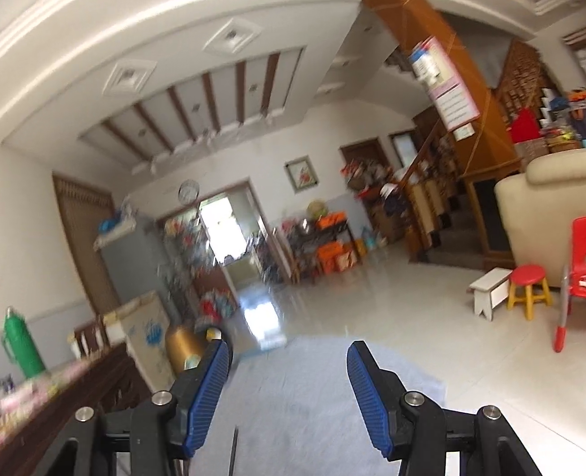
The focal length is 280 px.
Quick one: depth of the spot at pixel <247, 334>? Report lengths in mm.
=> Estimated at 2983 millimeters.
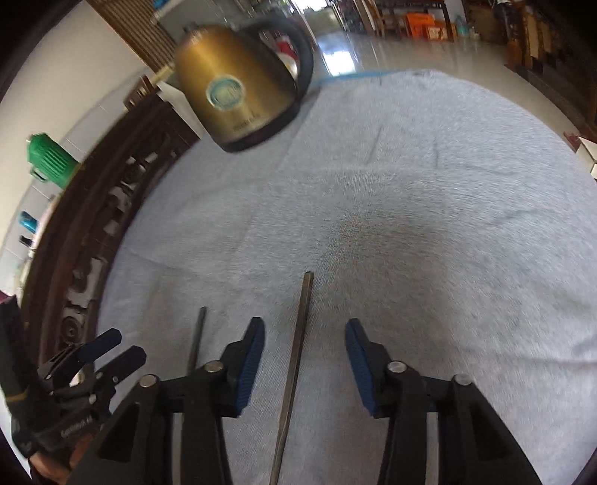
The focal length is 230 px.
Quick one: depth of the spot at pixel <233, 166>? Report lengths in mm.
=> Estimated at 304 millimeters.
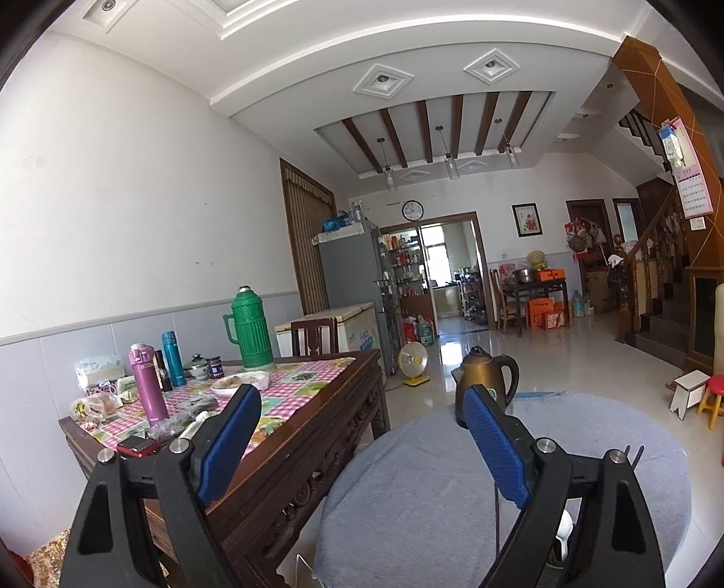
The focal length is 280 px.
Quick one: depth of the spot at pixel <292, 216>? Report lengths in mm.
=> Estimated at 2860 millimeters.
